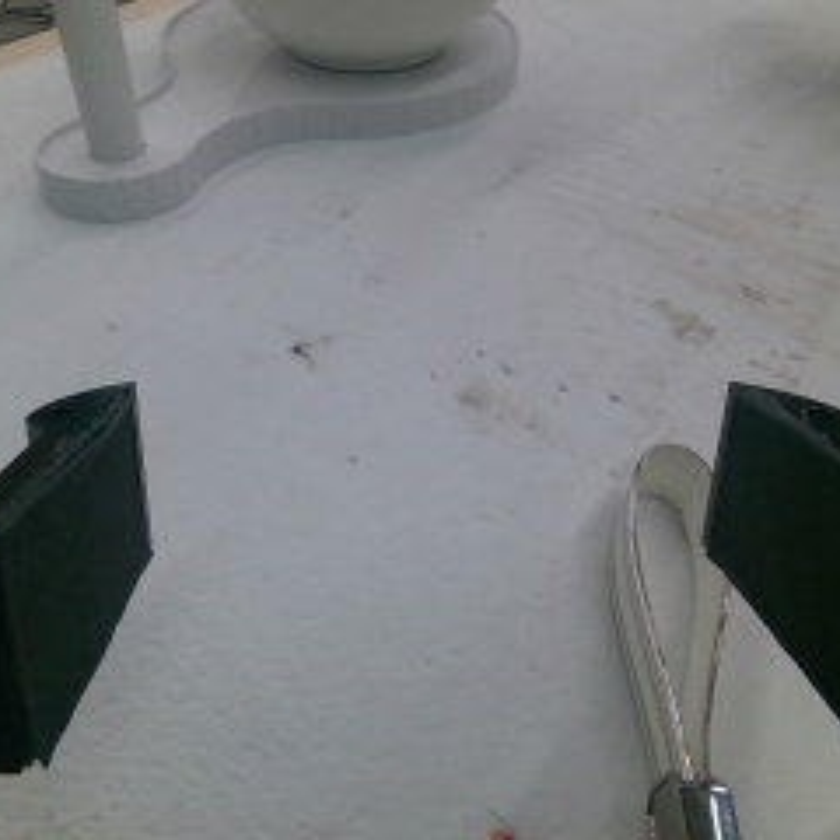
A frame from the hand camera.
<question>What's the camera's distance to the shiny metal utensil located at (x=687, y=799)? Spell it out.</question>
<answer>twelve centimetres</answer>
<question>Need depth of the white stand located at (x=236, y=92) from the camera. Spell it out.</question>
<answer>thirty-one centimetres</answer>
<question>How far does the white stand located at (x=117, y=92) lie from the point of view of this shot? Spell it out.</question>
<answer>twenty-six centimetres</answer>
